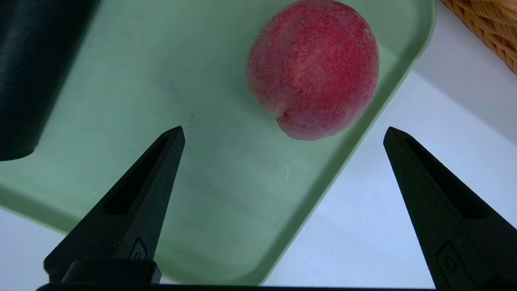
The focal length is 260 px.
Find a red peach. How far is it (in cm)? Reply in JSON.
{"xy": [312, 68], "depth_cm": 11.1}
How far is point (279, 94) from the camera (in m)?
0.124
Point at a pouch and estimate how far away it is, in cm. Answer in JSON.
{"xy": [28, 60], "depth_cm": 13.5}
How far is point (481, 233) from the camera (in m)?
0.067
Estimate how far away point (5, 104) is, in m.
0.140
